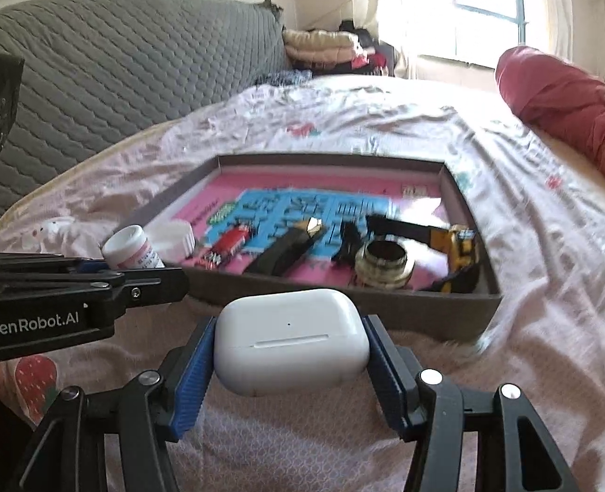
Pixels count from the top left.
Work out how far pixel [367, 179] is from the camera's viewpoint. Report lengths in centimetres. Just the number. -> 33.6
depth of pixel [196, 155]
Report lengths in centimetres. Just the number. -> 46.3
From the viewpoint of this shot, is pixel [454, 191] under 40 centimetres away? -> yes
Which is at a greater distance from the camera, pixel [311, 446] or pixel [237, 190]? -> pixel [237, 190]
Looking at this photo, what's the depth of pixel [372, 65]? Report lengths in centimetres. Just the number. -> 168.0
Quick one: depth of pixel [397, 202]? Report lengths in centimetres. Just the number. -> 28.7
I want to know how far pixel [196, 155] is from pixel [367, 179]. Report lengths in centimetres. Just the number. -> 30.3
